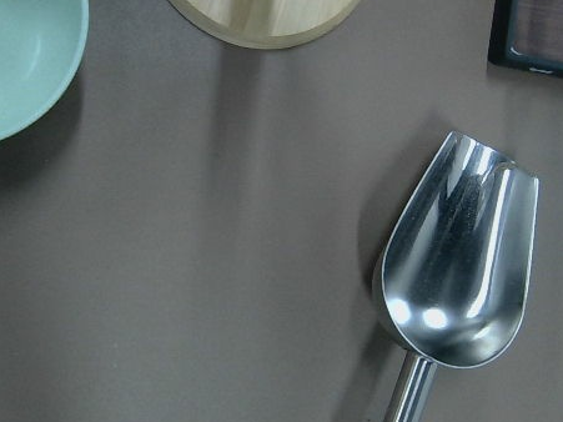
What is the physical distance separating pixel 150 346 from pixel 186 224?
0.076 meters

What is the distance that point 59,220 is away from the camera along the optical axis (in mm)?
326

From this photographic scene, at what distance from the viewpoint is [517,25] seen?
1.284 feet

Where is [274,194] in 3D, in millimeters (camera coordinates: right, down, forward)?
(-5, -10, 357)

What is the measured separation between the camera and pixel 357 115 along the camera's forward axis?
370mm

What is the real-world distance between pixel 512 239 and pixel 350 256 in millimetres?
100

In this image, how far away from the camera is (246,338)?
0.354 meters

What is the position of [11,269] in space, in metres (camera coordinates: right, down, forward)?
(-0.154, 0.033, 0.319)

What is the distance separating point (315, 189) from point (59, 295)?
0.546 feet

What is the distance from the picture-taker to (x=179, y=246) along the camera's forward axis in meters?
0.343

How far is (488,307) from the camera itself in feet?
1.179

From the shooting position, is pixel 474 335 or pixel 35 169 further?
pixel 474 335

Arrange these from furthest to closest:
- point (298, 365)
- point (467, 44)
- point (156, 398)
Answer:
point (467, 44)
point (298, 365)
point (156, 398)

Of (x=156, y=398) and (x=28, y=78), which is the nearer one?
(x=28, y=78)

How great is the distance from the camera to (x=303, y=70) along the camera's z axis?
36.1 cm

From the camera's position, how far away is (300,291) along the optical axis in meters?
0.362

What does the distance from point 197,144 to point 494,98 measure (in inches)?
7.88

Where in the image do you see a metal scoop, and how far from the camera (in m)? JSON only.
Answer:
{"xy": [458, 264], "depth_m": 0.364}
